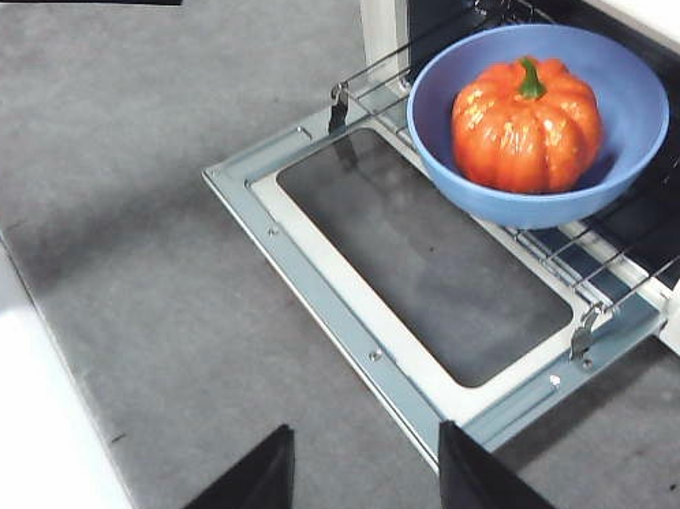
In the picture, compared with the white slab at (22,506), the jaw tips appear higher.
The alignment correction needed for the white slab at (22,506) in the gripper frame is 20.7 cm left and 18.3 cm down.
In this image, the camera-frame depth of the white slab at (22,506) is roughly 37.5 cm.
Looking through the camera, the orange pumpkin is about 32.1 cm away.
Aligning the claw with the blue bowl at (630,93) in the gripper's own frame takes 15.0 cm right and 5.3 cm up.
